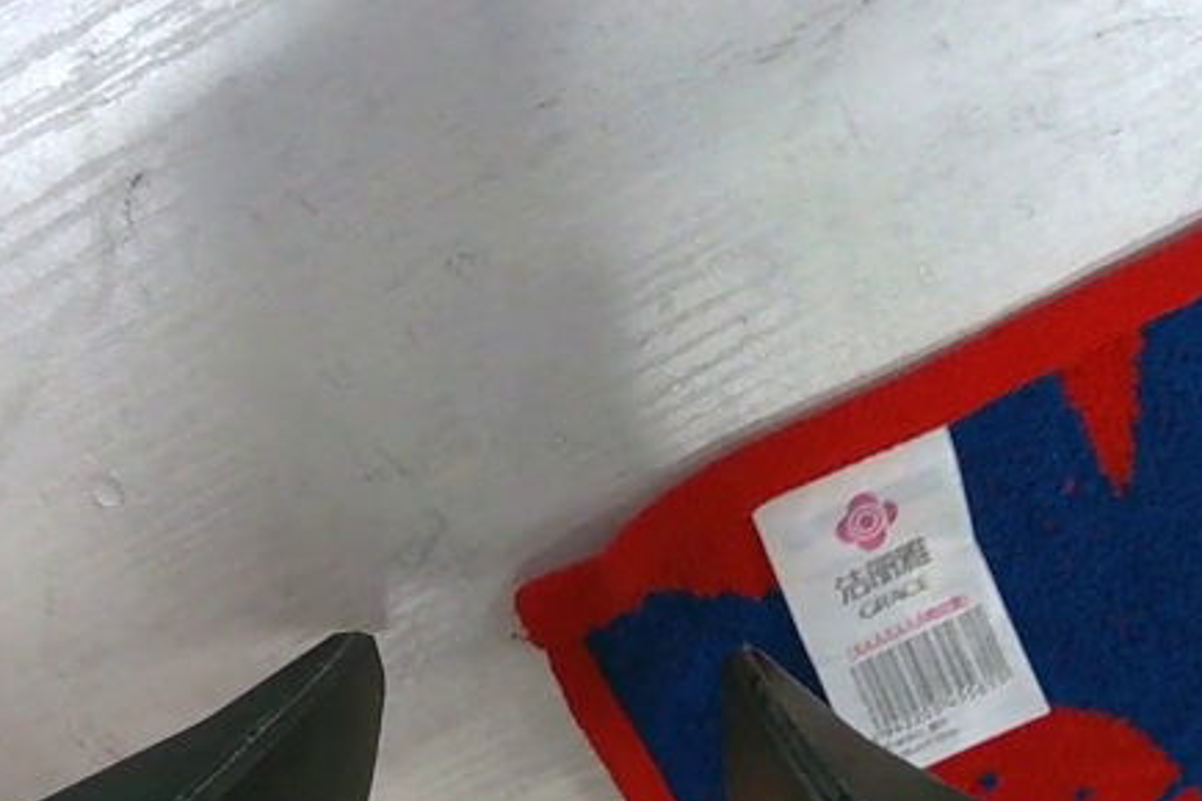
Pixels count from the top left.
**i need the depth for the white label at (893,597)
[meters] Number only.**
0.170

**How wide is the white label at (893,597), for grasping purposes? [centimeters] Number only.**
3.1

